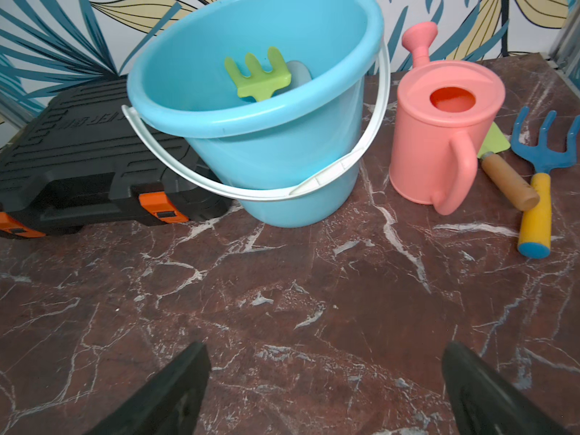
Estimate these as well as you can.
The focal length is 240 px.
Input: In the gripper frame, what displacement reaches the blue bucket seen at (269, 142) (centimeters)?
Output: left: 4.3 / up: 5.1 / forward: 12.3
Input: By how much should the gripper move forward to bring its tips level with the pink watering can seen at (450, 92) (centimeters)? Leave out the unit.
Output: 20.6
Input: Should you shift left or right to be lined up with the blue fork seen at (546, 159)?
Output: right
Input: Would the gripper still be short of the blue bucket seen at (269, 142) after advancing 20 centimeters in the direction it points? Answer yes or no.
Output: No
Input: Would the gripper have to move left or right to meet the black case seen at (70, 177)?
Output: left
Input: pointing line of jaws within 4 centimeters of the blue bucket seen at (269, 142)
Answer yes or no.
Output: No
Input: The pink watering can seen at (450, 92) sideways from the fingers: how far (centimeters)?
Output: right: 12.3
